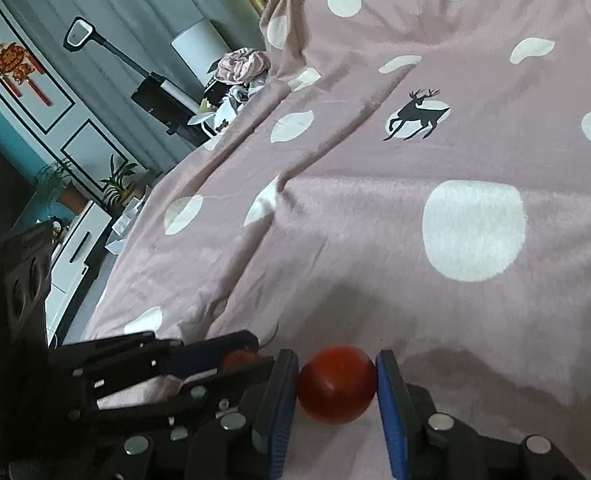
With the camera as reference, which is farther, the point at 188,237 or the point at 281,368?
the point at 188,237

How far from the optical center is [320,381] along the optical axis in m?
0.106

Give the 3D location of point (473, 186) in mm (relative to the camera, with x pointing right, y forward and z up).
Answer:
(105, 173, 35)

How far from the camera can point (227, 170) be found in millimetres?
452

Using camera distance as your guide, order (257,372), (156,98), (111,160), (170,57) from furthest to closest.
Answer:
(111,160) → (170,57) → (156,98) → (257,372)

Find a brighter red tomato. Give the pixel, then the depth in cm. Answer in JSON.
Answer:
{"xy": [337, 384], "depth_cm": 10.3}

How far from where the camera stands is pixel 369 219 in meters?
0.234

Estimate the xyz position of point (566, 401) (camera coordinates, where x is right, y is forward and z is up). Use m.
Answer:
(0.114, 0.090, -0.067)

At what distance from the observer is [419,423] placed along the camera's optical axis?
7.1 cm

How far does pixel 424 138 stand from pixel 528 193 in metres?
0.136

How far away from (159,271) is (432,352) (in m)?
0.333

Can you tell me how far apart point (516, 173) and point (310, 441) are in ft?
0.738

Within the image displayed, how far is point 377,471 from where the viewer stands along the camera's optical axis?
127 millimetres

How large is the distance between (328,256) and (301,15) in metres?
0.505

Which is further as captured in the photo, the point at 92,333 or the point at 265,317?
the point at 92,333

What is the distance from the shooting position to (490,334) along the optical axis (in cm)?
14.2

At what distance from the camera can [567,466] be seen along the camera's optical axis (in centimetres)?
4.1

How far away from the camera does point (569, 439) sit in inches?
3.02
